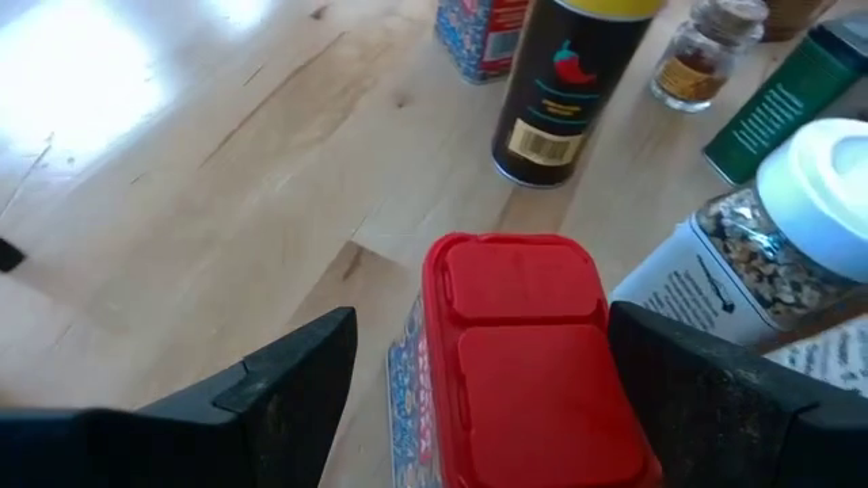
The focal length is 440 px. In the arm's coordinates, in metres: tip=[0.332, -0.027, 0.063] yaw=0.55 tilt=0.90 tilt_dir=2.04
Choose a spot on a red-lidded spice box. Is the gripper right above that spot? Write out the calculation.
Red-lidded spice box: at (522, 354)
Going straight down, the gripper lands at: (477, 324)
Offset right in the image ≈ 0.007 m
Offset up in the image ≈ -0.011 m
Image right, in the arm's axes = (cos(yaw), sin(yaw)) = (cos(0.55), sin(0.55)) = (0.853, 0.523)
Image up, in the arm's axes = (-sin(yaw), cos(yaw)) = (-0.523, 0.853)
Move = offset right × image right + offset up × image up = 0.007 × (0.853, 0.523) + (-0.011) × (-0.523, 0.853) = (0.012, -0.006) m
Goal = tip + move = (0.332, -0.027) + (0.012, -0.006) = (0.344, -0.033) m
Length of the move = √(0.012² + (-0.006)²) = 0.013 m
Lined up (within 0.02 m)? 0.013 < 0.02, so yes
